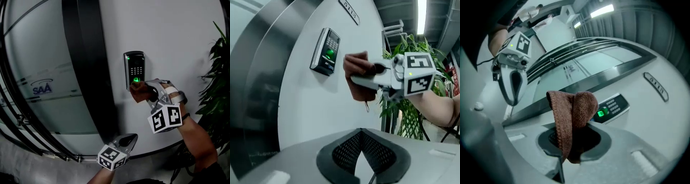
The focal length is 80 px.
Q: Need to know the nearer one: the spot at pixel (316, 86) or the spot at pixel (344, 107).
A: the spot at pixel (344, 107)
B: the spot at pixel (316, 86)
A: B
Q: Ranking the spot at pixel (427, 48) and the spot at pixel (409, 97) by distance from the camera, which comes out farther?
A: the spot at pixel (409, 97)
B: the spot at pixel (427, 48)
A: B
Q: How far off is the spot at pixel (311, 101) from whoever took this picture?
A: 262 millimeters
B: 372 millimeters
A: A
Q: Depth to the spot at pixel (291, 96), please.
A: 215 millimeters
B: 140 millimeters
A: A
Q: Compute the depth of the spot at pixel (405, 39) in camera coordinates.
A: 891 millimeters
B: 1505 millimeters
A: B
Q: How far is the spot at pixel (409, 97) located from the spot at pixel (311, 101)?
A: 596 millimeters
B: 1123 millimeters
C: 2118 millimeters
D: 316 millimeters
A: D
